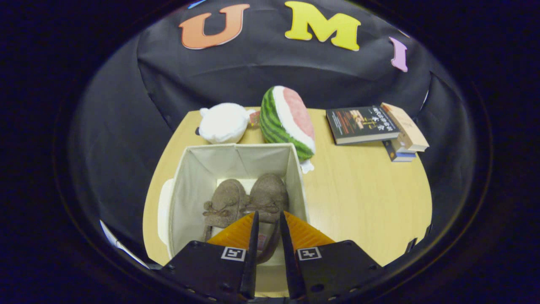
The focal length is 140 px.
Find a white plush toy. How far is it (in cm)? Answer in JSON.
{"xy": [225, 118], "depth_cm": 36.7}
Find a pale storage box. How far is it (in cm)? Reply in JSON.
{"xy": [212, 163], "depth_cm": 26.1}
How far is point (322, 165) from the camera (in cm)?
39.1
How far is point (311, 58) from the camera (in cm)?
43.8
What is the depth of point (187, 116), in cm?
58.4
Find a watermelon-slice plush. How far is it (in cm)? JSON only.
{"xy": [285, 121], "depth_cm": 31.7}
